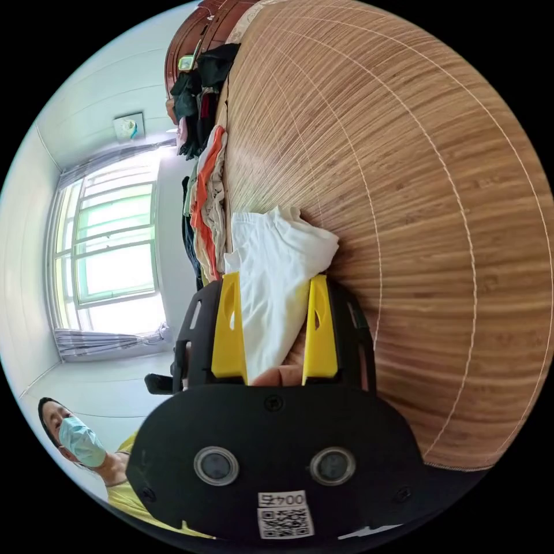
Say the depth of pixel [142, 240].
1.81 m.
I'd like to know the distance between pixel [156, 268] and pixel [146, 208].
0.98 m.
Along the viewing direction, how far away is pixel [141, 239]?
1.81 m.
